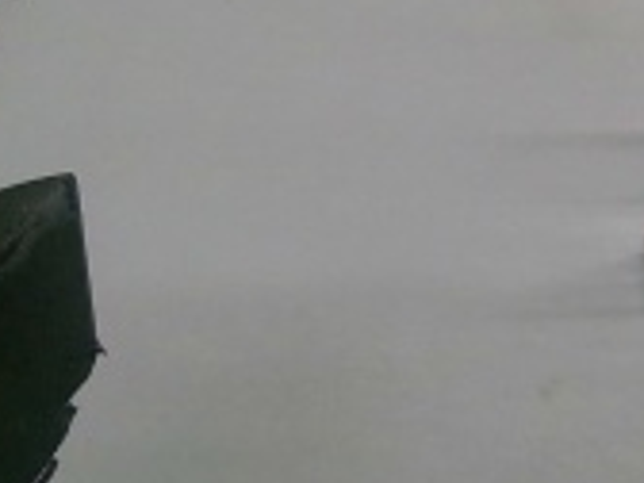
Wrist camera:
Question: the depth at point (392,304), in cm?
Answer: Around 20.7 cm.

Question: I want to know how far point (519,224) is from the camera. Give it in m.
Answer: Around 0.225 m.

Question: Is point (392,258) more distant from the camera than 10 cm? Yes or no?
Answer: Yes.

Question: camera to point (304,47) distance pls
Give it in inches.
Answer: Around 10.9 in.

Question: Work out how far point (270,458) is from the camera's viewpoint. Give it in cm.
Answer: Around 18.0 cm.

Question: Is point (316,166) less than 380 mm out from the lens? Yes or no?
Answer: Yes.

